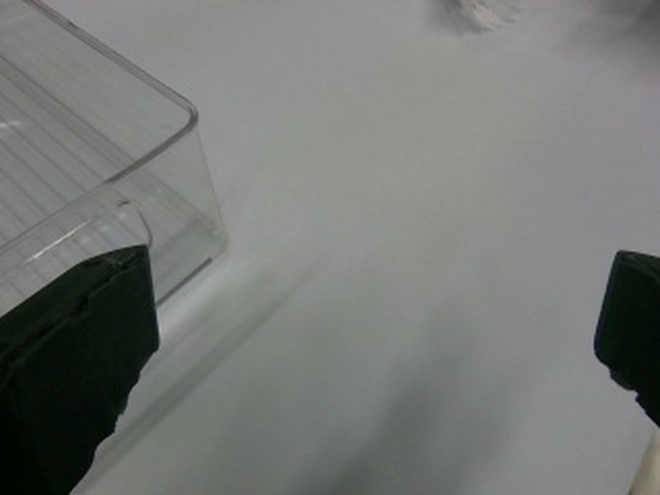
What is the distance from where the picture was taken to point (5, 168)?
0.775 ft

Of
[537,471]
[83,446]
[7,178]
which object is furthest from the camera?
[7,178]

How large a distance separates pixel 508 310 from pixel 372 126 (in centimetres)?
13.0

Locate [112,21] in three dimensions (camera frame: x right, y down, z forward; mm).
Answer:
(-151, -157, 309)

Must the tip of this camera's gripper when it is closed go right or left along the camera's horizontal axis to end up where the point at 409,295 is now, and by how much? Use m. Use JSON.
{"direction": "right", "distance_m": 0.026}

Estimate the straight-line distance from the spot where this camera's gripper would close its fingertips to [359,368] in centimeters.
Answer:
8.4

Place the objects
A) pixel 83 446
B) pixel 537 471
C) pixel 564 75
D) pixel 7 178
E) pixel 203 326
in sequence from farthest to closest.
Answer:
1. pixel 564 75
2. pixel 7 178
3. pixel 203 326
4. pixel 537 471
5. pixel 83 446

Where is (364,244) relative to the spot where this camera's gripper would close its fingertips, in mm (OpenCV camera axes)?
(6, -9, 106)

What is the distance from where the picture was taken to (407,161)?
25.0 centimetres

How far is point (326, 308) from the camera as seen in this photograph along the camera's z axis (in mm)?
200

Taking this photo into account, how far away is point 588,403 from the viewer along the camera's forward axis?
0.591 ft

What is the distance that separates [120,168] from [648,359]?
242 millimetres

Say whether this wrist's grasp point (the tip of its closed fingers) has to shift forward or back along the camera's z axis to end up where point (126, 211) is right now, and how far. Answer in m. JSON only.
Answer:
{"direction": "forward", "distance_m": 0.035}

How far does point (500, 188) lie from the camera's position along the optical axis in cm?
24.2

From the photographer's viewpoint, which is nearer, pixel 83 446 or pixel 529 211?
pixel 83 446

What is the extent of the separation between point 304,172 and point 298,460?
143 mm

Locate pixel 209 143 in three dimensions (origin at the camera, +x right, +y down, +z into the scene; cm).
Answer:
(-6.8, -5.8, 25.2)

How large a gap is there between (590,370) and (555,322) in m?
0.02

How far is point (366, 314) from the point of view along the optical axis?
0.653 feet

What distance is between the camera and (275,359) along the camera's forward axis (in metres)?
0.19

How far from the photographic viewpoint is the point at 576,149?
261 millimetres

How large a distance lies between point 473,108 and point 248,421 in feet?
0.73

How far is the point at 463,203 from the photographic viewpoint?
0.24m

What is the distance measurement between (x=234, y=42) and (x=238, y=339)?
0.697 ft

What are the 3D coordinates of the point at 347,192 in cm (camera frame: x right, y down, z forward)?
(0.9, -2.9, 23.7)

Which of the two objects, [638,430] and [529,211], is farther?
[529,211]
